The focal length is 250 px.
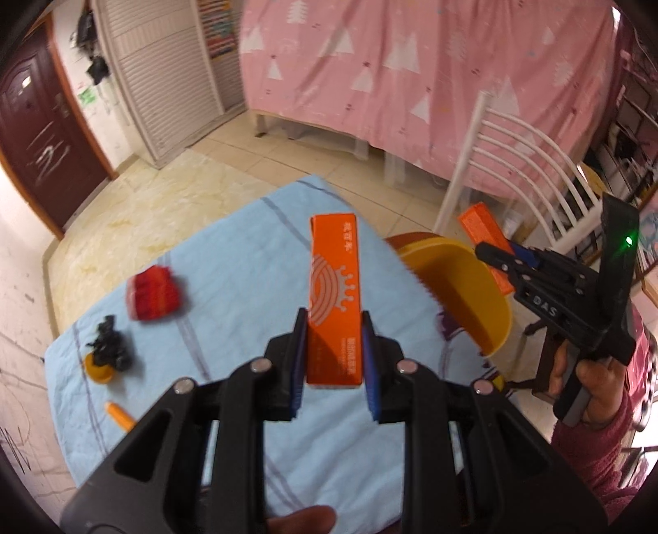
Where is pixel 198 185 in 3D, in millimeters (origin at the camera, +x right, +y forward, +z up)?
(-901, 1477, 496)

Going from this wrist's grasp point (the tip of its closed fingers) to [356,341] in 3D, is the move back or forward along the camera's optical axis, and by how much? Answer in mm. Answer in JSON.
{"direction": "back", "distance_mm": 27}

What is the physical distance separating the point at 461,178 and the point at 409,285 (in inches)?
17.24

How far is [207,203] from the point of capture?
1381mm

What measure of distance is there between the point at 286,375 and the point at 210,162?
1.915 meters

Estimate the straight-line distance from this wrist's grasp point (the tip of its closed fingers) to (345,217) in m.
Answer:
0.059

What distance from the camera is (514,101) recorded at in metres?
0.768

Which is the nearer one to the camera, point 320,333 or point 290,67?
point 320,333

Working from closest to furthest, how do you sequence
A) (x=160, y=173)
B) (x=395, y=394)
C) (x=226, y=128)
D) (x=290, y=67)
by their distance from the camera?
(x=395, y=394), (x=290, y=67), (x=160, y=173), (x=226, y=128)

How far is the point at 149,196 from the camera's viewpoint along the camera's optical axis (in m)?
1.467

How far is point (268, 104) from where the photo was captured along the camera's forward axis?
1420mm

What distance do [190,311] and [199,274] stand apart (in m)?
0.046

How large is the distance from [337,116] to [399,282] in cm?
128.8

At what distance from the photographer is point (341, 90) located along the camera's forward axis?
3.736 feet

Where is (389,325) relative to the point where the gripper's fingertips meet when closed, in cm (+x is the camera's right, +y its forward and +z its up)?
(5.5, 10.4, -2.8)

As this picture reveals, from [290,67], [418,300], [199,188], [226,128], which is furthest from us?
[226,128]

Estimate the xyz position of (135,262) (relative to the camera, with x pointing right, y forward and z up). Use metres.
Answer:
(-1.174, 1.172, -0.017)

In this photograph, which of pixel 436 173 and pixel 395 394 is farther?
pixel 436 173

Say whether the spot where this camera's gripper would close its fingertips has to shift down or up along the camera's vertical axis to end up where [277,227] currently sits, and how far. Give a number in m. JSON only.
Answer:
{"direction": "up", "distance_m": 0.073}

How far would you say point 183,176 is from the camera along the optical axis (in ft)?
5.086

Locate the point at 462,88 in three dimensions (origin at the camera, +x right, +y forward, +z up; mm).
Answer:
(584, 843, 777)

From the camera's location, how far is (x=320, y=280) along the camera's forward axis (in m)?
0.119

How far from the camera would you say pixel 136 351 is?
21.4 centimetres

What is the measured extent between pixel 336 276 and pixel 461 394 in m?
0.076

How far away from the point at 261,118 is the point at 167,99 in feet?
2.650

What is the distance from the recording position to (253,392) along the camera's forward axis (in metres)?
0.064

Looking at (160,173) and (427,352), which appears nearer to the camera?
(427,352)
